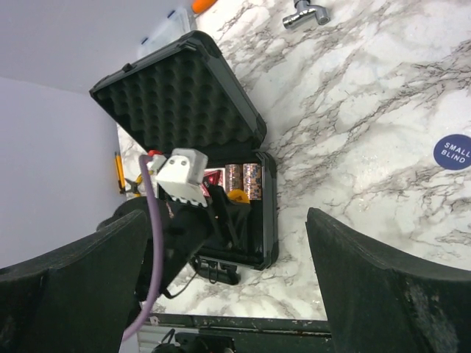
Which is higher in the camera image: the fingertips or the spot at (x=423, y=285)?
The fingertips
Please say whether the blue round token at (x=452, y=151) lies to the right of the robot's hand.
Yes
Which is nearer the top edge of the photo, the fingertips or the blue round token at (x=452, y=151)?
The blue round token at (x=452, y=151)
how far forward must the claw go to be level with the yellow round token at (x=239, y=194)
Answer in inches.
~8.9 inches
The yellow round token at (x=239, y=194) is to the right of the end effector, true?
Yes
